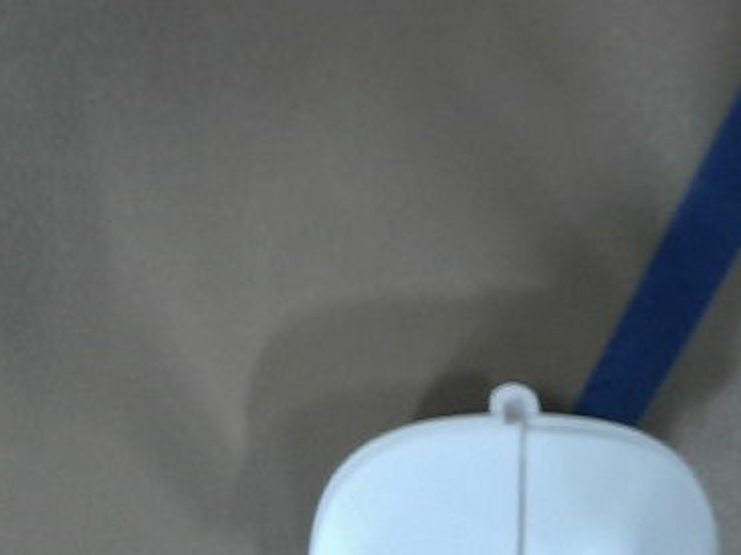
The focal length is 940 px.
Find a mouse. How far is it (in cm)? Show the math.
Position in the image: (511, 529)
Endpoints: (315, 519), (713, 519)
Size in pixels = 713 - 315 = 398 px
Real size ≈ 5.4 cm
Distance from the camera = focal length * real size / size in pixels = 940 * 5.4 / 398 = 12.8 cm
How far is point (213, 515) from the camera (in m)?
0.156
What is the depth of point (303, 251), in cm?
12.0
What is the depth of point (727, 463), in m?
0.143
